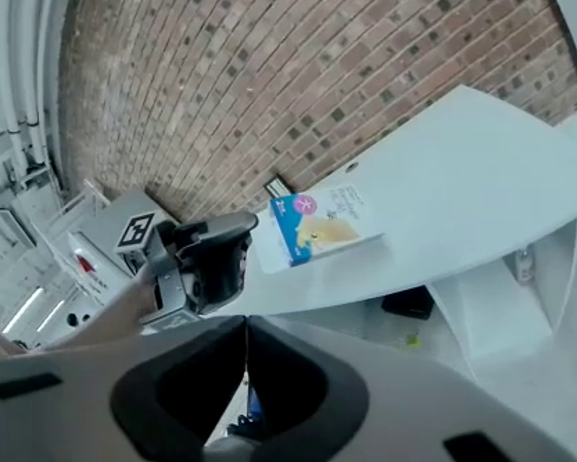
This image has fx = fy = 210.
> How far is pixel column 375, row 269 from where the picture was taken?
~39.9 cm
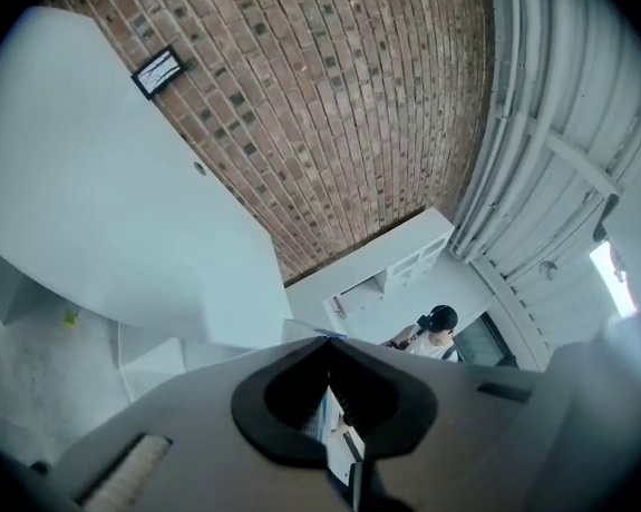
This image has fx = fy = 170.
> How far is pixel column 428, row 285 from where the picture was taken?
~204.6 cm
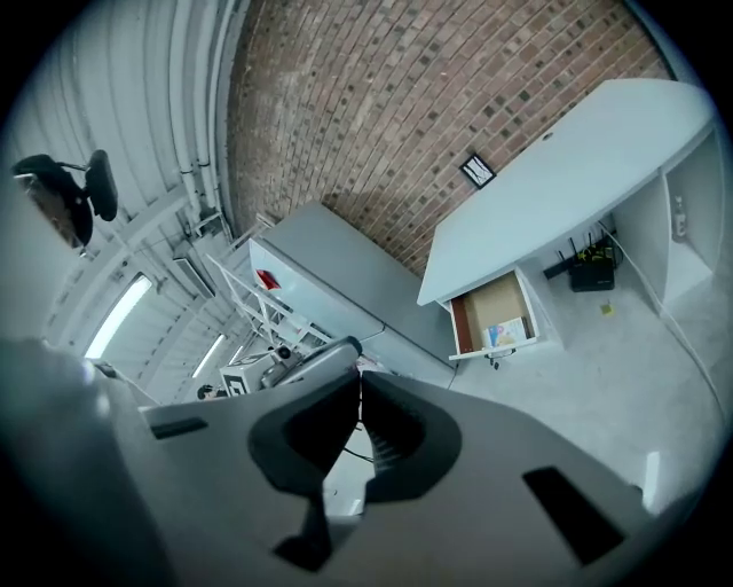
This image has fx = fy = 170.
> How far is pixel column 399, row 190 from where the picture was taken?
~93.1 cm
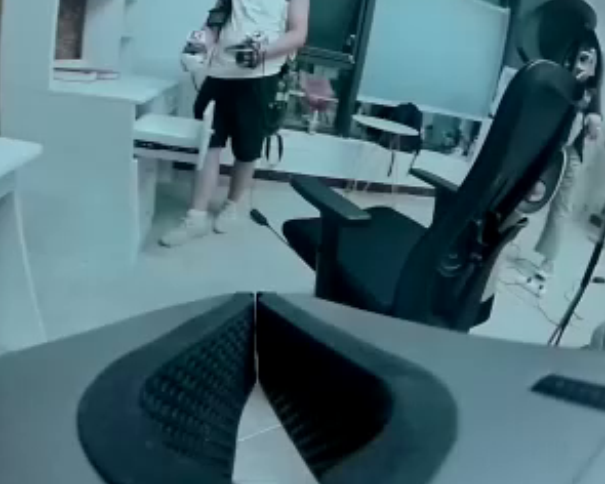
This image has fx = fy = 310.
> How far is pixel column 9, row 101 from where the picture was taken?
~76.2 cm
